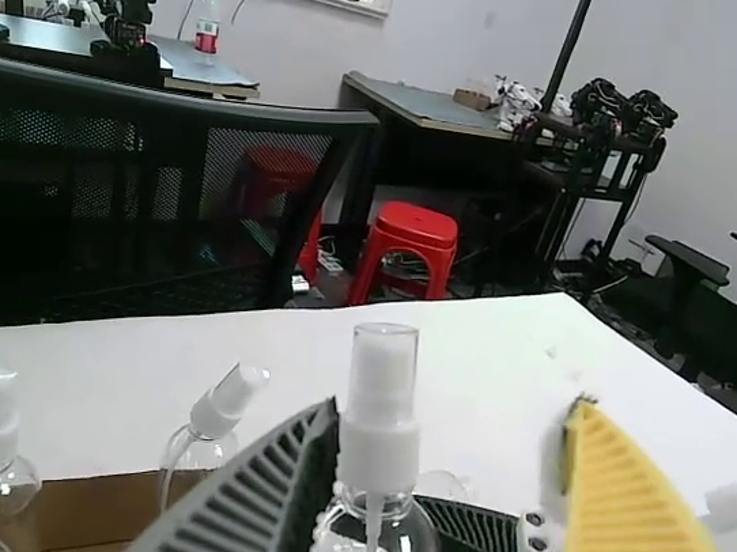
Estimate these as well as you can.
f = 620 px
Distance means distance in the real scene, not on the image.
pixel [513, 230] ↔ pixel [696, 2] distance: 1.24 m.
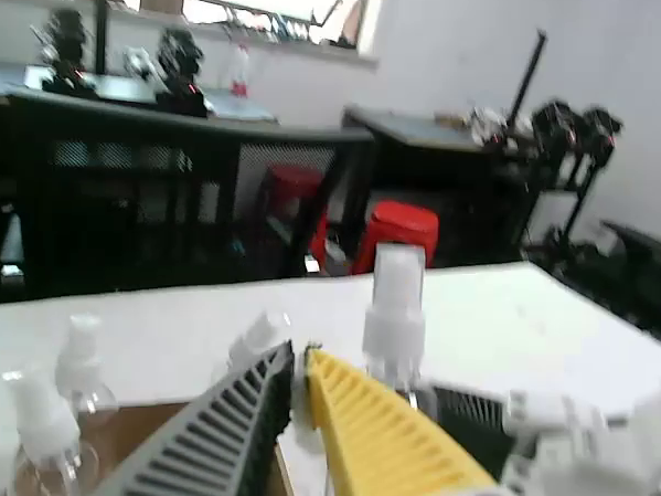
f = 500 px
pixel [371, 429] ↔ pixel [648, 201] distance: 2.73 m.
